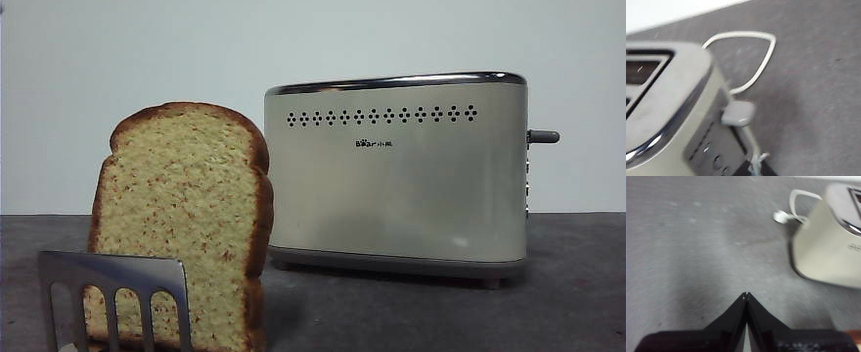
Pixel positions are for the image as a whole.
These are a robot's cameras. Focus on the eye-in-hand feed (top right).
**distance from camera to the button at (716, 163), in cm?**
31.1 cm

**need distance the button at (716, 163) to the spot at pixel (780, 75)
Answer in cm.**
26.2 cm

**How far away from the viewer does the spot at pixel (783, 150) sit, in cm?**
42.7 cm

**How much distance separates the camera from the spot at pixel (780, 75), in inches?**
21.2 in

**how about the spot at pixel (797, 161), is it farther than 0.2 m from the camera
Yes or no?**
yes

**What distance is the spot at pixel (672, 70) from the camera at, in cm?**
31.0 cm

